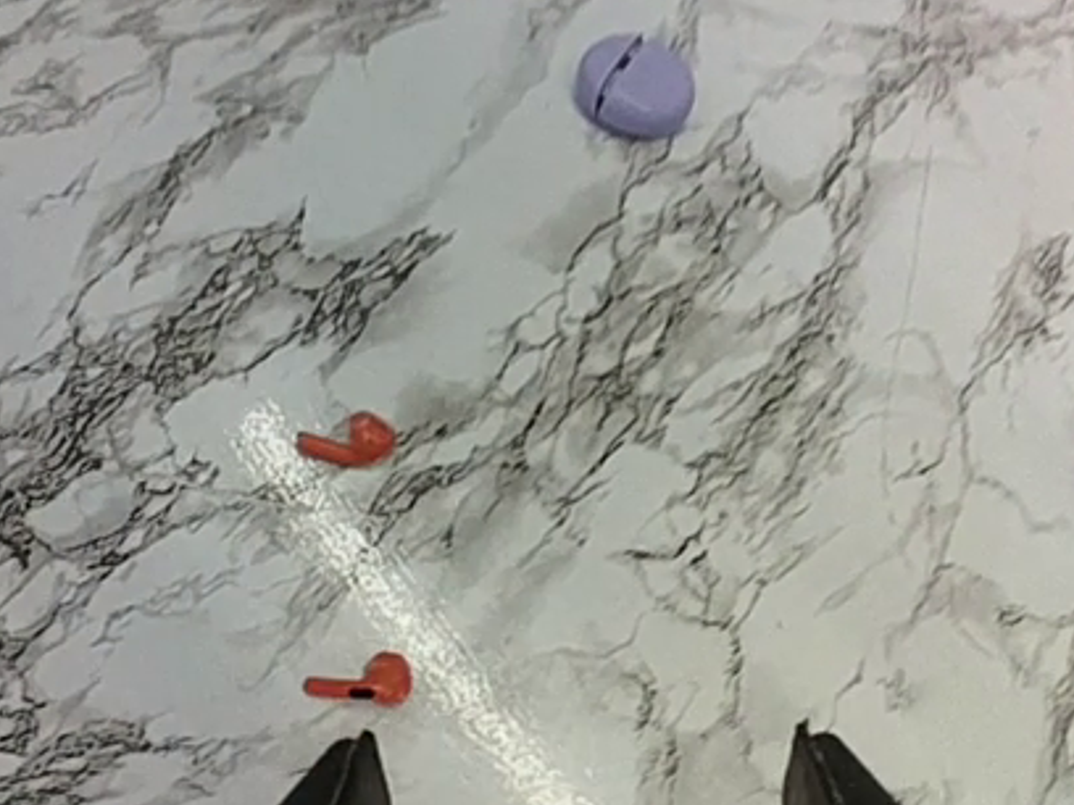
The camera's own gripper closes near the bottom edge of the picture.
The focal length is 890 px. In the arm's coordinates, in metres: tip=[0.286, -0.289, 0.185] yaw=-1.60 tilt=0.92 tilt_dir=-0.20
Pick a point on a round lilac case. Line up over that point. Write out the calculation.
Round lilac case: at (633, 85)
Going straight down, the gripper lands at: (462, 753)
Gap right in the picture ≈ 0.060 m
Gap up in the picture ≈ 0.255 m
Picture right, in the arm's axes = (cos(yaw), sin(yaw)) = (cos(-1.60), sin(-1.60)) = (-0.029, -1.000)
Picture up, in the arm's axes = (-sin(yaw), cos(yaw)) = (1.000, -0.029)
Move = gap right × picture right + gap up × picture up = 0.060 × (-0.029, -1.000) + 0.255 × (1.000, -0.029) = (0.253, -0.067) m
Target = tip + move = (0.286, -0.289) + (0.253, -0.067) = (0.539, -0.356) m
Length of the move = √(0.253² + (-0.067)²) = 0.262 m
Lined up to begin with (within 0.02 m)? 0.262 ≥ 0.02, so no
